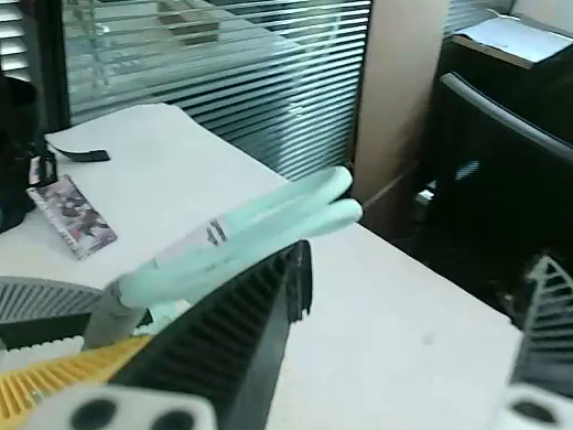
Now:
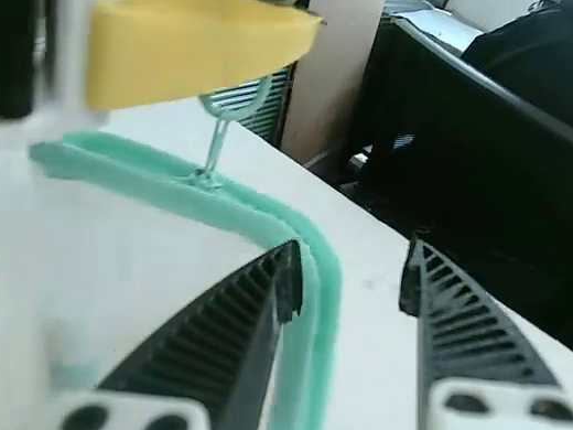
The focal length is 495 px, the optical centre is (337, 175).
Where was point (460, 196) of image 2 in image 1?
[527, 232]
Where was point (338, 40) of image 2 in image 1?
[401, 71]
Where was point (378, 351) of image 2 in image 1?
[444, 407]
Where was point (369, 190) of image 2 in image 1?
[440, 224]
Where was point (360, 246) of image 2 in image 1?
[426, 299]
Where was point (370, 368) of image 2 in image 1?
[437, 425]
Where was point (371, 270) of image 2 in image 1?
[437, 324]
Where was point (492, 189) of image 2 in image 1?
[557, 225]
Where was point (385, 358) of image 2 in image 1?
[451, 414]
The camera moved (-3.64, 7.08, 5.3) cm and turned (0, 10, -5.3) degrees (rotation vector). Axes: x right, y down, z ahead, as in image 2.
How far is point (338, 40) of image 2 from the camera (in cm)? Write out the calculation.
In image 1: (401, 71)
Lens distortion: small
Without the rotation = (401, 71) rotated by (0, -10, 5.3) degrees = (324, 74)
Disparity in y = 74 - 40 = 34 px
Pixels from centre = 74 - 175 = -101 px
Depth = (focal length · move down - pixels from centre · move ahead) / disparity = (495 · 7.08 - (-101) · 5.3) / 34 = (3504.6 - (-535.3)) / 34 = 4039.9 / 34 = 118.8 cm
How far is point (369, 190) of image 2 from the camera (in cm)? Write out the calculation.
In image 1: (440, 224)
Lens distortion: small
Without the rotation = (440, 224) rotated by (0, -10, 5.3) degrees = (347, 228)
Disparity in y = 228 - 190 = 38 px
Pixels from centre = 228 - 175 = 53 px
Depth = (focal length · move down - pixels from centre · move ahead) / disparity = (495 · 7.08 - 53 · 5.3) / 38 = (3504.6 - 280.9) / 38 = 3223.7 / 38 = 84.8 cm
